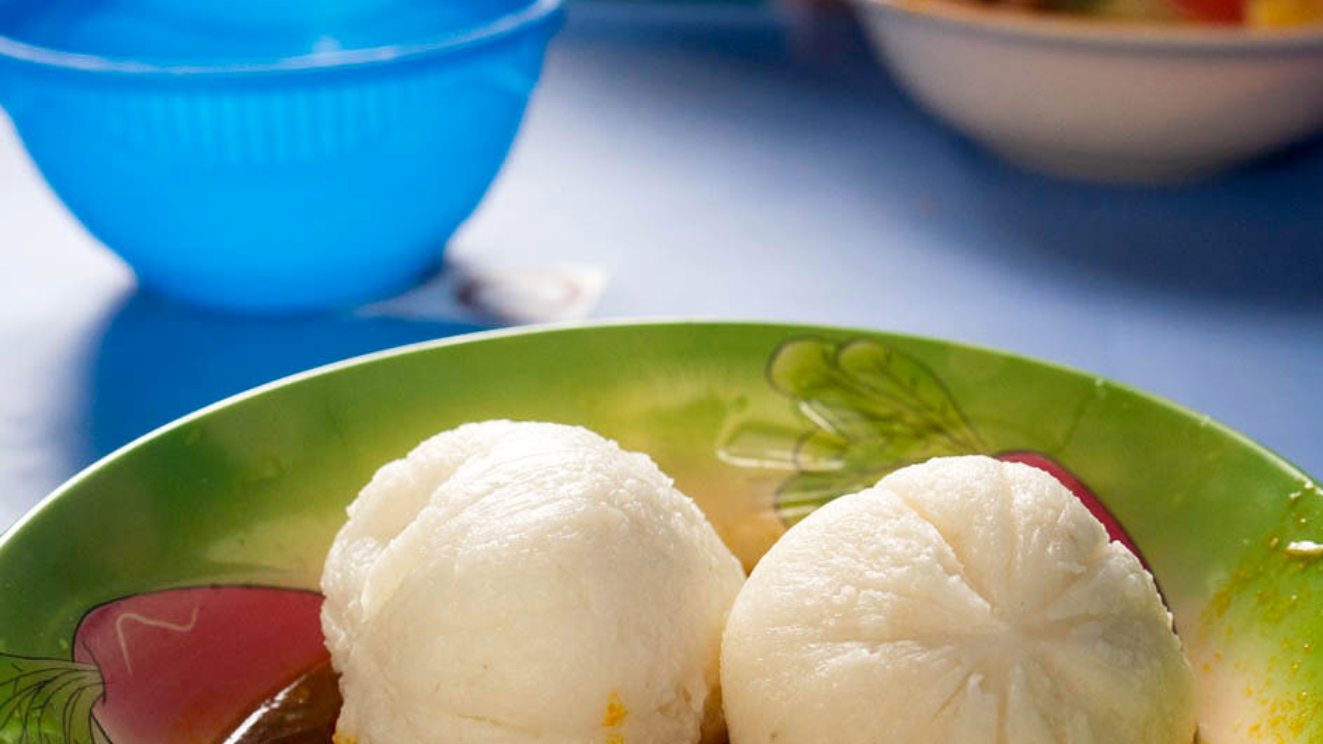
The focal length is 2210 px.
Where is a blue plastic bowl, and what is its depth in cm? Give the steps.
Position in the image: (268, 101)
Edge pixels: (2, 101), (526, 101)
Size in pixels = 526 - 2 = 524 px
Real size ≈ 13.0 cm
Depth = focal length * real size / size in pixels = 2210 * 13.0 / 524 = 54.8 cm
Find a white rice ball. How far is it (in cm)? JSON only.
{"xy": [956, 695], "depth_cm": 33.9}
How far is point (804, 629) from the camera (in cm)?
34.9
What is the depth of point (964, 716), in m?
0.338
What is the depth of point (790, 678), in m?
0.346
